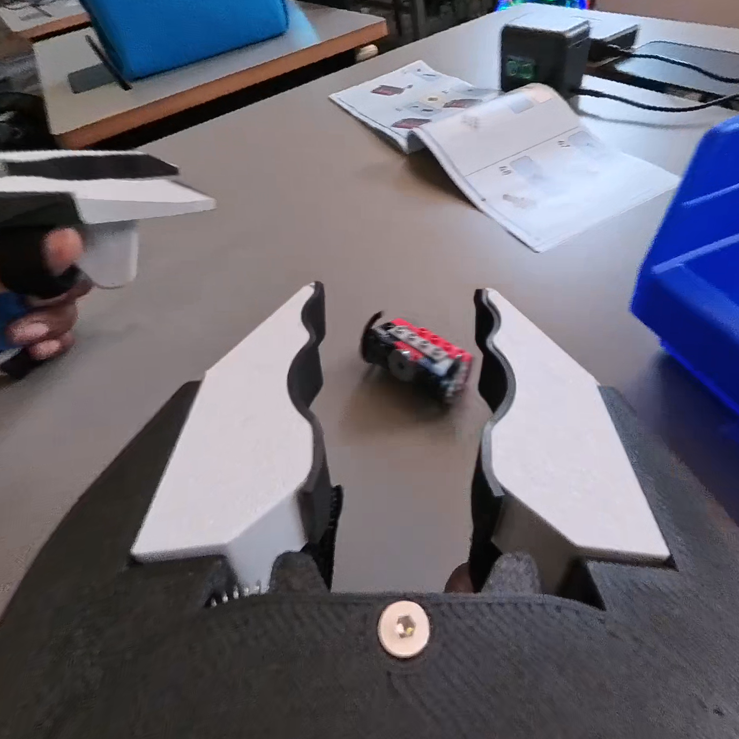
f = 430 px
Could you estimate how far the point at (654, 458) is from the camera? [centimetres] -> About 7.5 cm from the camera.
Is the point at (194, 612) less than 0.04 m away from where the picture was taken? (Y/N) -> N
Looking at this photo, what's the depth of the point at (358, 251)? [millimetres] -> Approximately 300 mm.
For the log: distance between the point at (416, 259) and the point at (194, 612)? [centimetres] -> approx 25.2 cm
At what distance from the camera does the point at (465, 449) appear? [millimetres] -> The camera is 195 mm from the point at (465, 449).
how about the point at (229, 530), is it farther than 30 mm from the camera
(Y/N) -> Y
